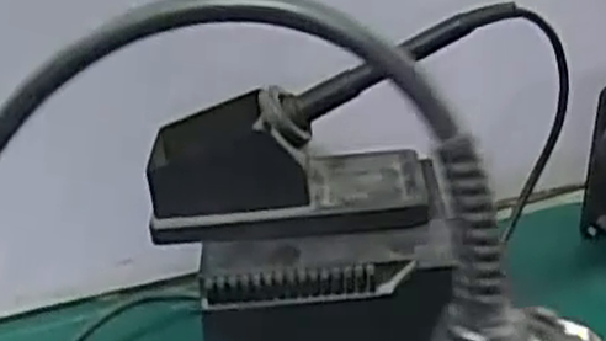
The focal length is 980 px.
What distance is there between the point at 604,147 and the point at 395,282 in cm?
21.4

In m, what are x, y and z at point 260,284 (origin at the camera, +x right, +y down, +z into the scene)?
(-0.022, 0.060, 0.518)

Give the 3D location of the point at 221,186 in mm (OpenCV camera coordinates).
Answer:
(-45, 9, 542)

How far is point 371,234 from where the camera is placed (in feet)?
1.77

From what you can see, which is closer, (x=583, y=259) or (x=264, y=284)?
(x=264, y=284)

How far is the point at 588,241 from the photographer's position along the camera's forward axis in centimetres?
68.1

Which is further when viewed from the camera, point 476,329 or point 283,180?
point 283,180

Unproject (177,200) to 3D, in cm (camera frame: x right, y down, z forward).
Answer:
(-6.9, 1.6, 54.2)

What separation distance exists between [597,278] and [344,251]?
21.3 centimetres

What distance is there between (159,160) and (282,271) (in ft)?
0.30

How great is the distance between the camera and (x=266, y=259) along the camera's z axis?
1.745 feet

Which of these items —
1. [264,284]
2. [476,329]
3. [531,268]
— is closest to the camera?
[476,329]

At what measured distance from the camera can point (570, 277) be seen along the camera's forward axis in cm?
64.8

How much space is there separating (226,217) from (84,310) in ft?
0.44

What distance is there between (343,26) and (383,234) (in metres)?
0.35

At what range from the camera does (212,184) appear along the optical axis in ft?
1.78

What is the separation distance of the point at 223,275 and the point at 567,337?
0.34 meters

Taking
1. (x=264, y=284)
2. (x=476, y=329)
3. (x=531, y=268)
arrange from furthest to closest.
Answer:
(x=531, y=268) > (x=264, y=284) > (x=476, y=329)

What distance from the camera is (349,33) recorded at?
0.651ft

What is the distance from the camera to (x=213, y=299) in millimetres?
516

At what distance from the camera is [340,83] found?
0.53 metres

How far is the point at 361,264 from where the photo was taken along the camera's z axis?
0.52 meters
